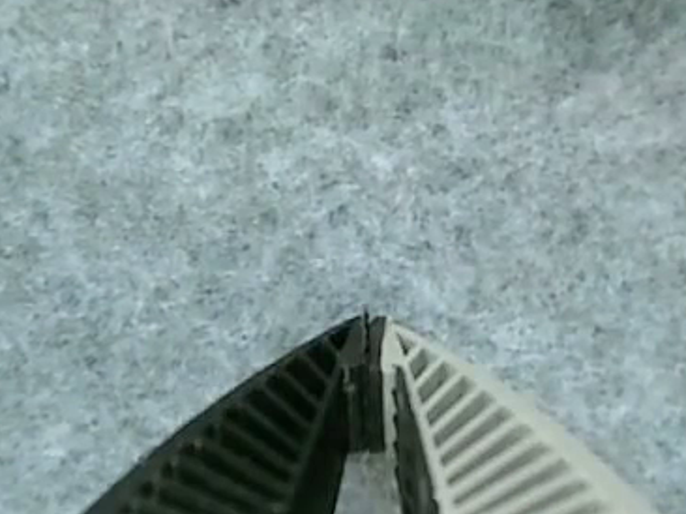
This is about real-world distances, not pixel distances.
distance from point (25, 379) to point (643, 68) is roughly 9.9 cm
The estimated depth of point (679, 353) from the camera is 11.3 cm.
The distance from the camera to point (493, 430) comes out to 9.6 cm.
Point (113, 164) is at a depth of 12.2 cm.
